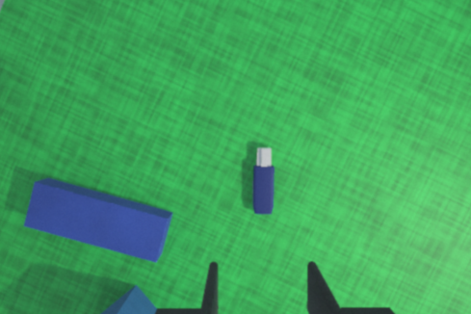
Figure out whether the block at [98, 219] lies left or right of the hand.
Left.
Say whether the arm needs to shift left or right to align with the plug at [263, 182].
Right.
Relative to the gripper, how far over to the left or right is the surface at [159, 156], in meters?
0.078 meters to the left.
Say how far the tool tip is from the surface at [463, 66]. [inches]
About 10.7 inches.
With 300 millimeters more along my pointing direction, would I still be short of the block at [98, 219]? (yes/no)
No.
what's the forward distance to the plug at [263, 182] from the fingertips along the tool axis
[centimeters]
About 15.9 centimeters.
